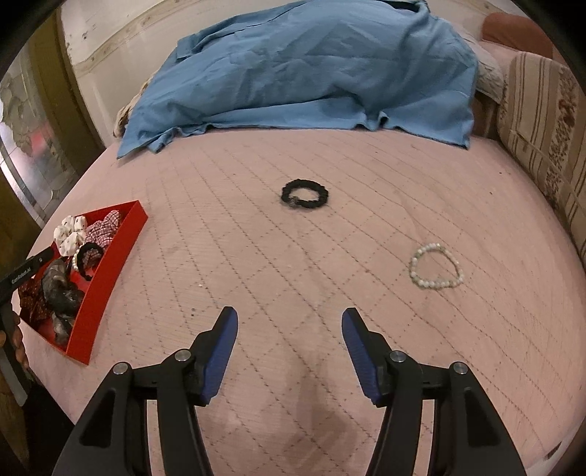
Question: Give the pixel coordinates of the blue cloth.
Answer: column 311, row 70

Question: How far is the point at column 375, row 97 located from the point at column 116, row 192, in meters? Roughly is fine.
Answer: 0.61 meters

